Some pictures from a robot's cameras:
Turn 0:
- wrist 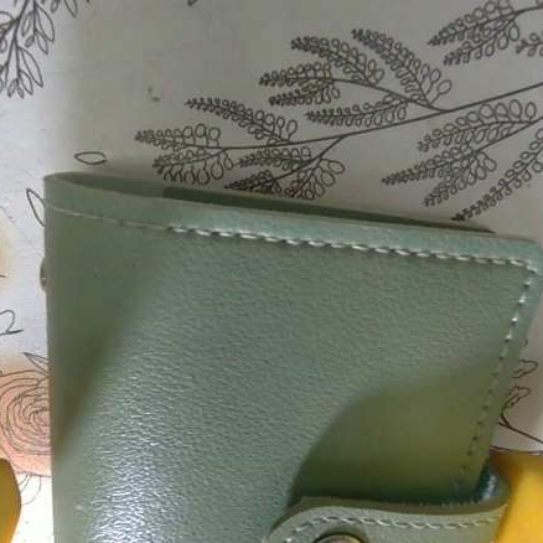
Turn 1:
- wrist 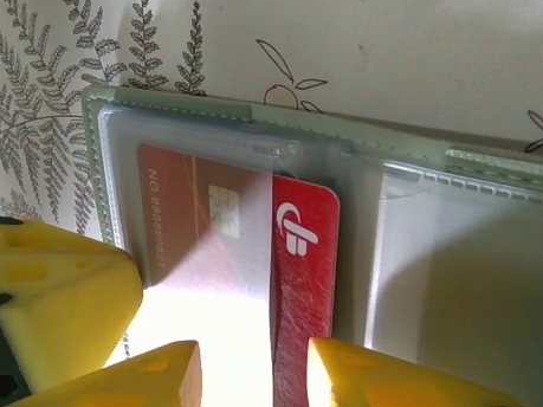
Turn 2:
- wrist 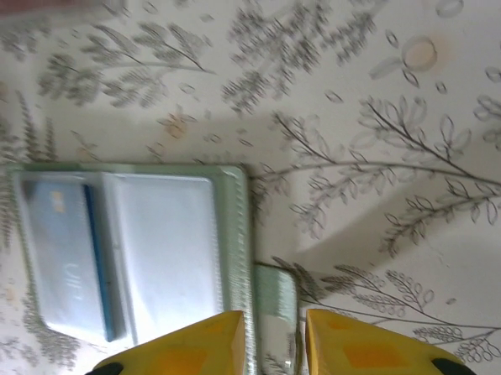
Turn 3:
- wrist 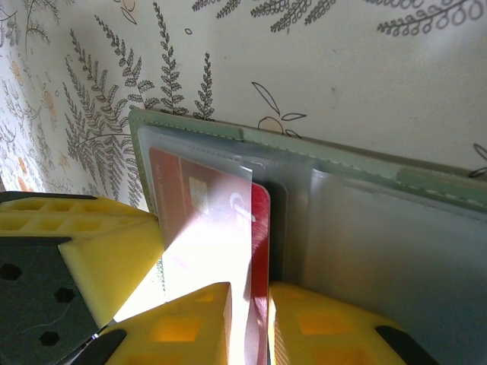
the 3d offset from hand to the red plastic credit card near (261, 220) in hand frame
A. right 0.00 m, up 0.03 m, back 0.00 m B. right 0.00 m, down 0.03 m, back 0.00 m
A
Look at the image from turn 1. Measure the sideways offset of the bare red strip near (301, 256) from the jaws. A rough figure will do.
Right 0.01 m
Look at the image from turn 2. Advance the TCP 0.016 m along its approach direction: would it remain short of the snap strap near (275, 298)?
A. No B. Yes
B
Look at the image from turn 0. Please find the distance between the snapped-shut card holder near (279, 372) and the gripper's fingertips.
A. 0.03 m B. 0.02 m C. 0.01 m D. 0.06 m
A
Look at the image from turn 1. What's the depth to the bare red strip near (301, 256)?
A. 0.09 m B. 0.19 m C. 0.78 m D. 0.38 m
A
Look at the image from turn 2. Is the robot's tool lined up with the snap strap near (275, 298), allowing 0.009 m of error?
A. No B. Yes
A
